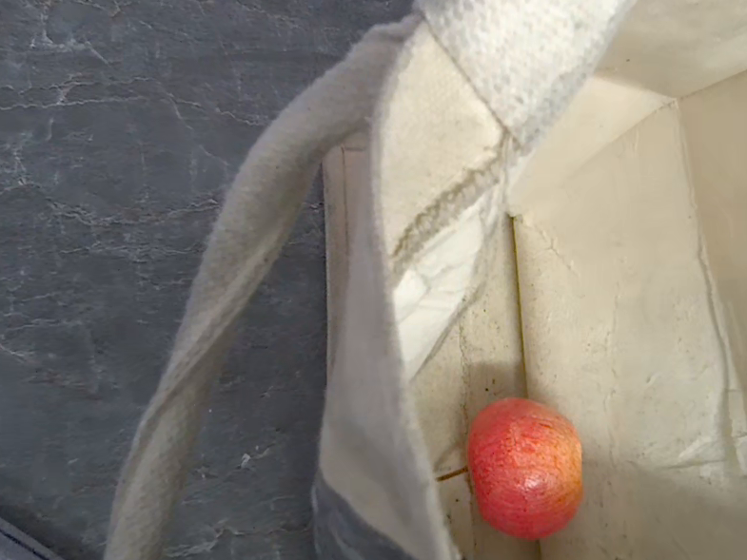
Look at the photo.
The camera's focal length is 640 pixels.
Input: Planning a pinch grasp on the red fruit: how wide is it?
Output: About 5.5 cm.
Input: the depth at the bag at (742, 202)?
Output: About 28.5 cm.
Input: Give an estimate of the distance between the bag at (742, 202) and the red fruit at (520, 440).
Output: About 14.2 cm.
